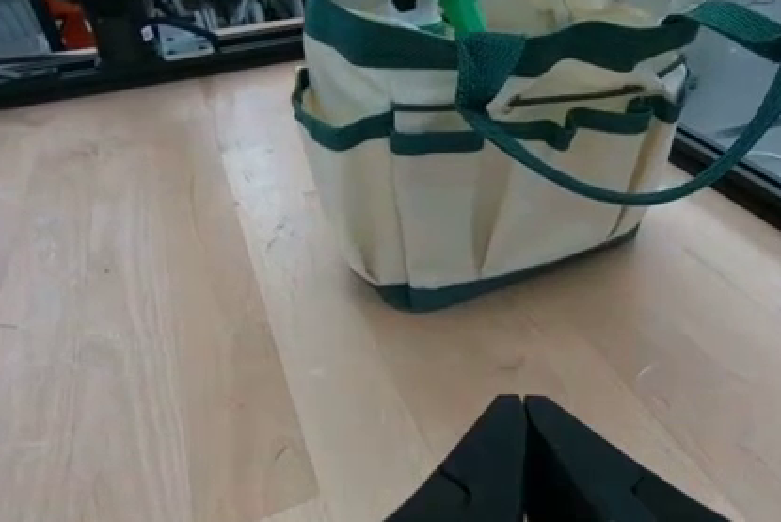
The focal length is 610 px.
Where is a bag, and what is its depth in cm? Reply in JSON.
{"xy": [458, 210], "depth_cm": 27.9}
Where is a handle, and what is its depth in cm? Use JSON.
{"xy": [486, 49], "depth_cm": 21.5}
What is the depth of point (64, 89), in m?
0.598
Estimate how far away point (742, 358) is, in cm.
28.6
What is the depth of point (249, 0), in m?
2.052
